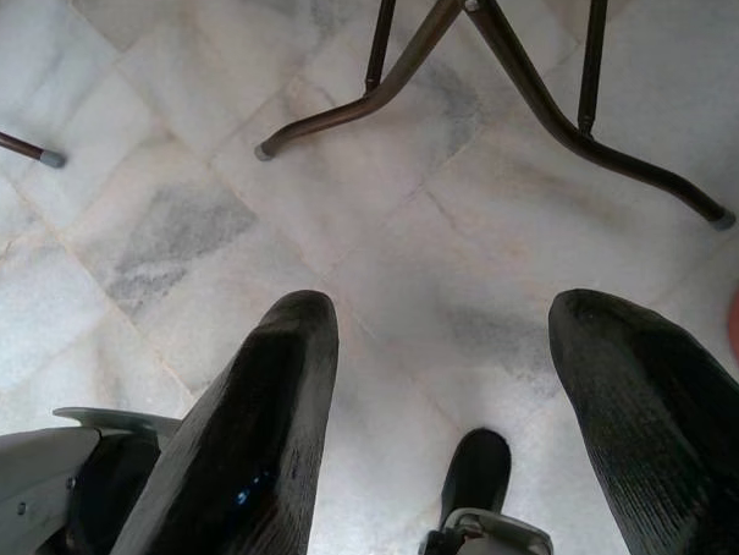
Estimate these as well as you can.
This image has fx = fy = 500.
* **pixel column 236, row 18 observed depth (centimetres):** 85.8
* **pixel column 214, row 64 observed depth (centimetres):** 84.7
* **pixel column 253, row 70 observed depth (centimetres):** 82.6
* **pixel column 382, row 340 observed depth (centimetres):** 67.6
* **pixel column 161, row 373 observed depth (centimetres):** 74.0
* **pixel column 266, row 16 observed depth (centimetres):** 84.5
